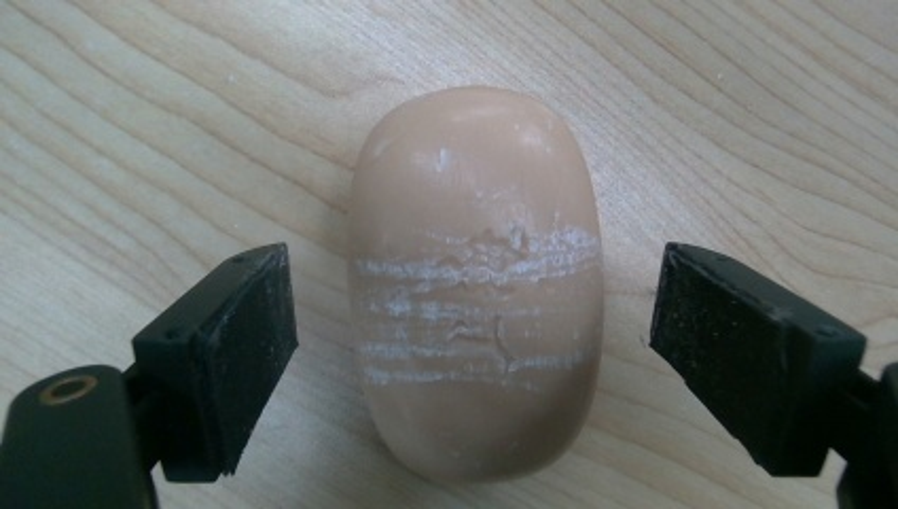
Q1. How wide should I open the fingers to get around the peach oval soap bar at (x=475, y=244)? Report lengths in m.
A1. 0.054 metres

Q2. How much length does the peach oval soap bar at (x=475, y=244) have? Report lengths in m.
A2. 0.087 metres

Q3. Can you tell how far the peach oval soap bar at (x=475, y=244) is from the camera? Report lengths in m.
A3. 0.095 metres

